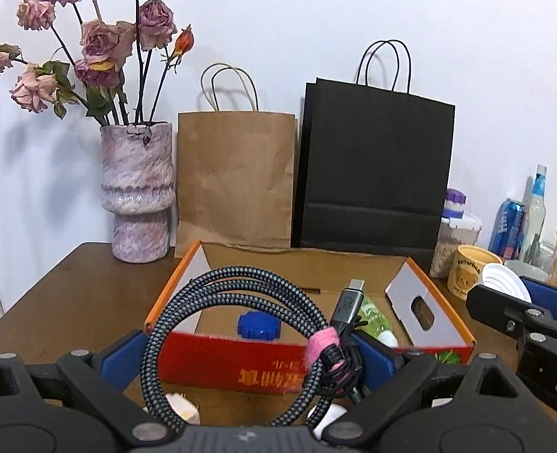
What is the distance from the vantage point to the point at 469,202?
26.60 inches

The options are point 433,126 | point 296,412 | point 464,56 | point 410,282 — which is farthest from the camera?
point 464,56

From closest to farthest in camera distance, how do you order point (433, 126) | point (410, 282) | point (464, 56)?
1. point (410, 282)
2. point (433, 126)
3. point (464, 56)

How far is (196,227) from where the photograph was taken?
0.592 meters

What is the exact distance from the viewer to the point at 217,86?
57.5cm

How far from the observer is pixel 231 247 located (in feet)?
1.618

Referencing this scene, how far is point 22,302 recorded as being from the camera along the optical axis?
381mm

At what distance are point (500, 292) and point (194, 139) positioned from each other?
1.727 feet

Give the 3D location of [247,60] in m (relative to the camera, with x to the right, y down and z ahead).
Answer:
(-0.051, -0.307, 0.562)

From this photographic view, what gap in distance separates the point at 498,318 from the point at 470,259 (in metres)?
0.442

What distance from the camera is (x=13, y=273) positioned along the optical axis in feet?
2.162

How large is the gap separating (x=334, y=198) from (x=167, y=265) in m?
0.306

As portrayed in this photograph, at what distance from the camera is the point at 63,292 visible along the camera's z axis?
1.404 feet

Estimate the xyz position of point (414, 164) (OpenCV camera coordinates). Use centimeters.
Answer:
(23.1, -10.7, 52.5)

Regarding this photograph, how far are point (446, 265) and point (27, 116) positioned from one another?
3.052 feet

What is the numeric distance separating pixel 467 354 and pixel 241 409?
0.236 meters

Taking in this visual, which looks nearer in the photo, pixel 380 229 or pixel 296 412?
pixel 296 412

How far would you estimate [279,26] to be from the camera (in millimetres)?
544

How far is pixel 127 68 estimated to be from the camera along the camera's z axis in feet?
1.789

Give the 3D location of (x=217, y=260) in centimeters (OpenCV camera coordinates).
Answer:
(-9.3, 5.2, 49.9)

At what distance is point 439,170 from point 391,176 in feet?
0.303

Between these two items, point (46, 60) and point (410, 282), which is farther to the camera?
point (46, 60)

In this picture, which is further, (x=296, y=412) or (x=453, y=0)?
(x=453, y=0)
